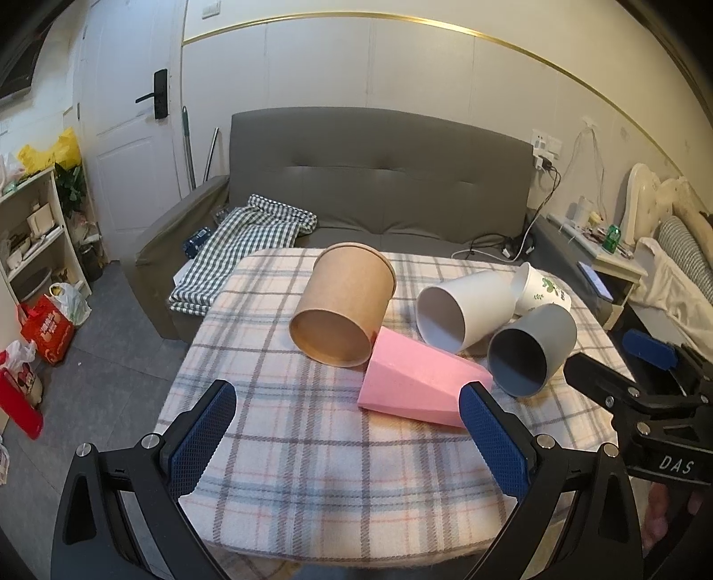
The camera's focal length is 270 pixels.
Query: I'm trying to tell which is farther from the camera, point (485, 335) or point (551, 375).
Result: point (485, 335)
Query: If I drew a straight line from point (509, 109) to point (315, 488), how long would it be?
Result: ~125 centimeters
Query: What distance separates point (151, 174) from the camera?
Result: ~99 centimeters
Query: Guess how far point (315, 488) is from the lens.
Result: ~16 centimeters
Query: Measured from the camera, is point (509, 109) farther than point (304, 303)?
Result: yep
